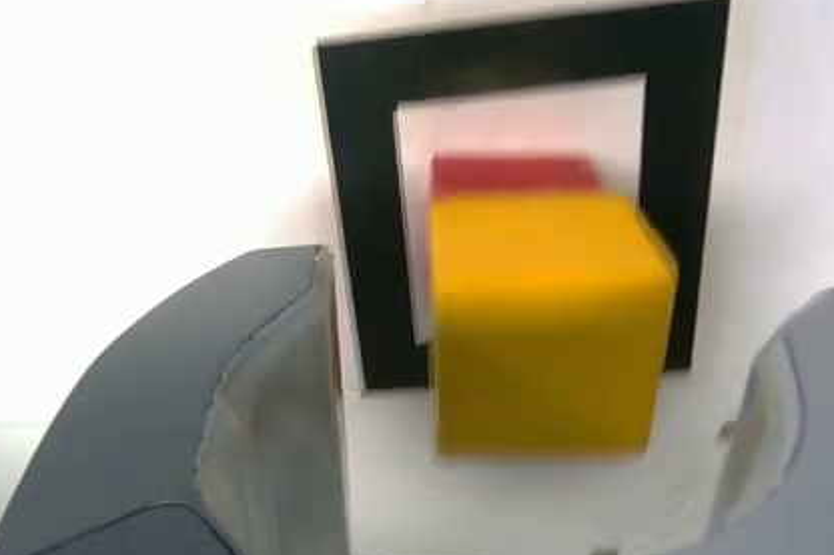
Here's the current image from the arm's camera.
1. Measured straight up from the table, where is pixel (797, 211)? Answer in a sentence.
It's 0.0 centimetres up.
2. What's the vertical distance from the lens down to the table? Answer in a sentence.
The camera is at 20.2 centimetres.
